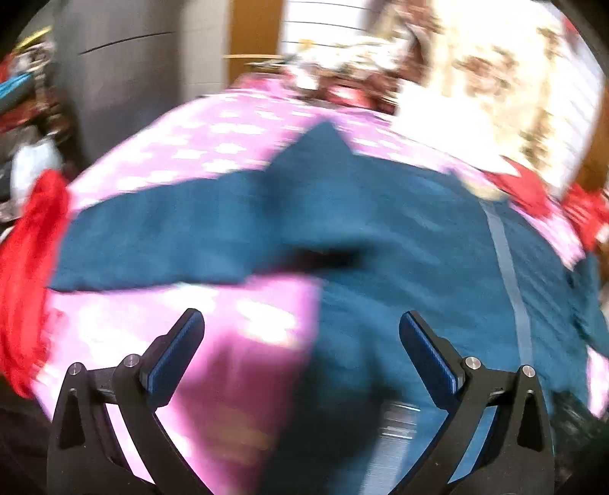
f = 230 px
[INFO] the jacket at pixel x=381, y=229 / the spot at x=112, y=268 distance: 10.9 inches
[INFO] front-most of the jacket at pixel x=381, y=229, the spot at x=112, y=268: the spot at x=112, y=268
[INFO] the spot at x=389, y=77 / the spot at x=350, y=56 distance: 6.4 inches
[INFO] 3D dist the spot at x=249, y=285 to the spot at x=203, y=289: 1.6 inches
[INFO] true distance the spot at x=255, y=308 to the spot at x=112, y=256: 6.1 inches
